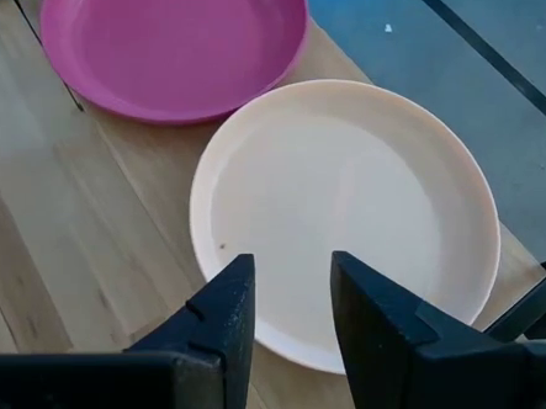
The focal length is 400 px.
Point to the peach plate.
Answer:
(348, 213)

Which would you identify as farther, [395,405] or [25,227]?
[25,227]

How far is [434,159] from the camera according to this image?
271mm

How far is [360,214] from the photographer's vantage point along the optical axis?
0.270 m

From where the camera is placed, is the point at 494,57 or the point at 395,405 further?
the point at 494,57

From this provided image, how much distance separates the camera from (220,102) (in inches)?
11.08

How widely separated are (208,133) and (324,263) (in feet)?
0.395

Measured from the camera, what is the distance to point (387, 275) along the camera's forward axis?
0.256m

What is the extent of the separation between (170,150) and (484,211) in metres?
0.207

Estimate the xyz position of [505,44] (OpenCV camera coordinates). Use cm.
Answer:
(100.7, -69.2, 176.0)

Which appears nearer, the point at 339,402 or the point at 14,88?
the point at 339,402

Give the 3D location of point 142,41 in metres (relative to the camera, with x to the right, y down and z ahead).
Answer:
(-0.101, -0.126, 0.300)

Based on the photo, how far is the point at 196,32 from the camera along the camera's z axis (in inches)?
12.11

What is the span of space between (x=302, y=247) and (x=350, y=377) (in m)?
0.169

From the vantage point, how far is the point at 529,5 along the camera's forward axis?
1866mm

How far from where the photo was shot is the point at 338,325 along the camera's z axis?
0.314ft

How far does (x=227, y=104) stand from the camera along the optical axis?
0.279 m

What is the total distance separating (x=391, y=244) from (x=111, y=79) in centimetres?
22.8
